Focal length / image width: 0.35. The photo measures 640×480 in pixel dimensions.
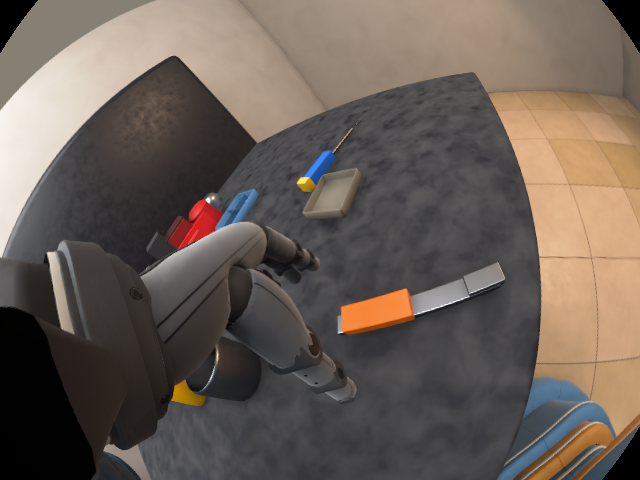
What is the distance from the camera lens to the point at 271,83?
1.926 meters

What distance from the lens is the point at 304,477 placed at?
0.571 feet

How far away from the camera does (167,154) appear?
102.9 cm

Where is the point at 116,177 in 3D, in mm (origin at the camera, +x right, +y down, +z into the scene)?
(-1084, -333, 804)

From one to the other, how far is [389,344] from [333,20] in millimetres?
2698

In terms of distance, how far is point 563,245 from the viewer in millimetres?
626

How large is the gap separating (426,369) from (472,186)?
283 mm

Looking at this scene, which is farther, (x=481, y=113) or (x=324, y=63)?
(x=324, y=63)

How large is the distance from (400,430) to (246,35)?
2929 mm

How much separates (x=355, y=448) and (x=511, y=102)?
2599 millimetres

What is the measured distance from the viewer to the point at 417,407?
18.1cm

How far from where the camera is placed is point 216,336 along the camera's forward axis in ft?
0.209

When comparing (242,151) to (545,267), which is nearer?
(545,267)

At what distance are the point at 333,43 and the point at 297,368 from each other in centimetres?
275.3

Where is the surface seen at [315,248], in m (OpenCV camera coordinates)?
(-0.008, 0.016, 0.421)

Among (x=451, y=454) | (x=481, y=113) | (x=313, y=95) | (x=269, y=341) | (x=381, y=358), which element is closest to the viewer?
(x=269, y=341)

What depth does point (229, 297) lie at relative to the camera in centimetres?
7.5

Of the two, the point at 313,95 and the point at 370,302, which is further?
the point at 313,95

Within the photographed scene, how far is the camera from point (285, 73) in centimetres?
205.9

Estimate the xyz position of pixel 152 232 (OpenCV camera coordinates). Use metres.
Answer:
(-0.929, -0.042, 0.996)

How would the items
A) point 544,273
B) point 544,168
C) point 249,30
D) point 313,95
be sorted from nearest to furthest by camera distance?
point 544,273, point 544,168, point 249,30, point 313,95

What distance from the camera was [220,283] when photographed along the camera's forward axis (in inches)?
2.82

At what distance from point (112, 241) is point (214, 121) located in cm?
98.8
